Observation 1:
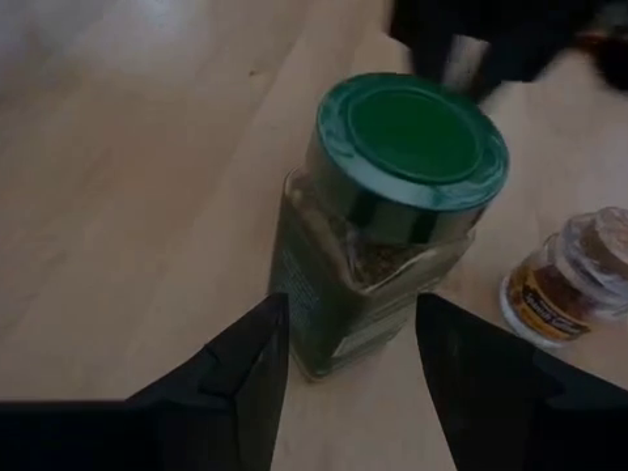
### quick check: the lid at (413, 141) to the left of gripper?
No.

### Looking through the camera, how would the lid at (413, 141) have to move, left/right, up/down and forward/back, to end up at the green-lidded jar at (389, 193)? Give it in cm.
0.6 cm left, 1.2 cm down, 0.7 cm back.

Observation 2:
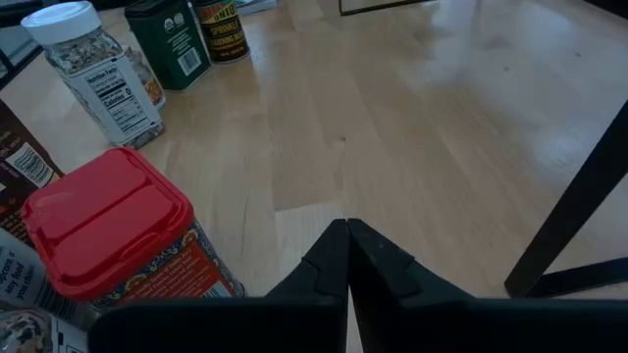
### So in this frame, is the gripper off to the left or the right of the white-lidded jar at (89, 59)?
Right.

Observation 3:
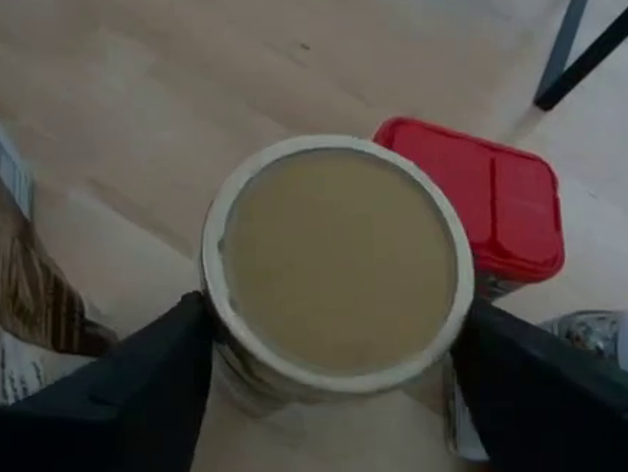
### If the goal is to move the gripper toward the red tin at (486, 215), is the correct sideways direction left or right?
Right.

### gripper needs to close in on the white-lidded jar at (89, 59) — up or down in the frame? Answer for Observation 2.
Up.

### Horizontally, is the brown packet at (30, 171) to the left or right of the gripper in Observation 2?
Left.

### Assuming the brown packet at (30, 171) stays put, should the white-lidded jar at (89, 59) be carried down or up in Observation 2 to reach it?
Down.

